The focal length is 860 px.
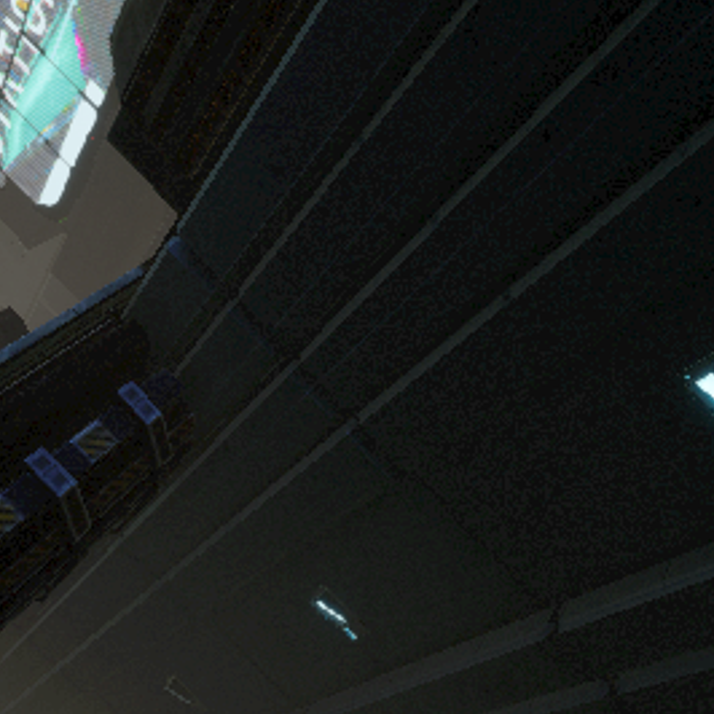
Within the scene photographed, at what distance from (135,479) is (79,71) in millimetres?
17144

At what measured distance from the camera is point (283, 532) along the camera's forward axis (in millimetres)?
11158

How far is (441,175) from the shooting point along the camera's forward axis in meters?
7.18

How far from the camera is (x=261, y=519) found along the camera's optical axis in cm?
1126

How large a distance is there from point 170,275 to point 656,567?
6063mm

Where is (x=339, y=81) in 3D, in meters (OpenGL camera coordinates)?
(-0.13, 2.31, -7.24)

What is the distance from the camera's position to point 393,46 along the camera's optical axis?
681 centimetres

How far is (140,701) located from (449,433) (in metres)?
11.7

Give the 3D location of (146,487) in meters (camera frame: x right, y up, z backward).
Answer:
(-2.53, -1.58, -10.50)

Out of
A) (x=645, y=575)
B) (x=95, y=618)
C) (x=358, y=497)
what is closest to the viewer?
(x=645, y=575)

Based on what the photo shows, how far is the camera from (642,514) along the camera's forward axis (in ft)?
26.8

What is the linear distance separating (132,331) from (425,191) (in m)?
4.52

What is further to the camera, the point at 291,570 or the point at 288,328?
the point at 291,570

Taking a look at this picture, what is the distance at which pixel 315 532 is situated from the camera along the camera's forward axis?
10.8m

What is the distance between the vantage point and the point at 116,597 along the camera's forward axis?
582 inches

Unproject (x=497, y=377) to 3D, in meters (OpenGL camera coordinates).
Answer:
(1.33, -0.19, -7.97)

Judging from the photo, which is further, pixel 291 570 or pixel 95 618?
pixel 95 618

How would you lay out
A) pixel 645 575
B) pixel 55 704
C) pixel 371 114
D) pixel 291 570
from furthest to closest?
1. pixel 55 704
2. pixel 291 570
3. pixel 645 575
4. pixel 371 114

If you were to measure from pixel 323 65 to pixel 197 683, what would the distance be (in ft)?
39.1

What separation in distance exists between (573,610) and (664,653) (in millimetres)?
1052

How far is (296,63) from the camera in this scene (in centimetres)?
737

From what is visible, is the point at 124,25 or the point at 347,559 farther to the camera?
the point at 347,559

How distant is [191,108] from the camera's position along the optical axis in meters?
8.85
